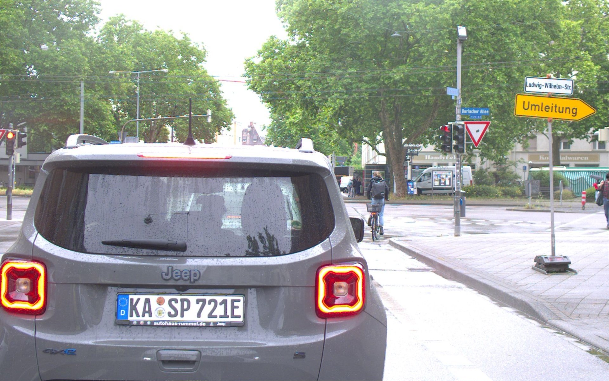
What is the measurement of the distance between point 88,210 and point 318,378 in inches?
45.6

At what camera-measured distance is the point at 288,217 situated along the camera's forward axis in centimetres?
446

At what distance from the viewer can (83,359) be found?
4.33 meters

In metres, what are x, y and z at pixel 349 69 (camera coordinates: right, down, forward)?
(3.08, -7.64, 71.44)

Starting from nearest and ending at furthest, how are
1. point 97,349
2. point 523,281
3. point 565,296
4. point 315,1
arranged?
1. point 97,349
2. point 565,296
3. point 523,281
4. point 315,1

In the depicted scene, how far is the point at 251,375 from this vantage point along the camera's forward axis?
14.2ft

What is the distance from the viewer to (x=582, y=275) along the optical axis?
1608 cm

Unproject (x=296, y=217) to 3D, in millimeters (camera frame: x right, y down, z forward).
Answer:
(-23, 124, 4476)

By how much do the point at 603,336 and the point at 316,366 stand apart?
7177 millimetres

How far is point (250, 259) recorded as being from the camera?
439 cm

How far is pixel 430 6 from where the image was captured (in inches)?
2715

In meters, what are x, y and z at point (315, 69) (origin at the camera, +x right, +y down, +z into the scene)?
(0.86, -7.81, 73.12)

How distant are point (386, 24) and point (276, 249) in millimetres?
67435

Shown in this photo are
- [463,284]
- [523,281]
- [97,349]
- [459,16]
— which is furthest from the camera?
[459,16]

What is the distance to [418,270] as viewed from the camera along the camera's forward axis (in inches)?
754

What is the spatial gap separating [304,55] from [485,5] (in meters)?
13.8

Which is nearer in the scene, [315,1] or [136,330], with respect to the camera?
[136,330]

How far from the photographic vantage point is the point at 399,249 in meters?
24.0

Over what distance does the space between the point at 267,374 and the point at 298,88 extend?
70.5m

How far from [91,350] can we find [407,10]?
67.3m

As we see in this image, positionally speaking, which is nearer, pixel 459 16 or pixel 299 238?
pixel 299 238

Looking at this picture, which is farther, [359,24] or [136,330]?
[359,24]

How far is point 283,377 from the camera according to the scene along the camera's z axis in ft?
14.2
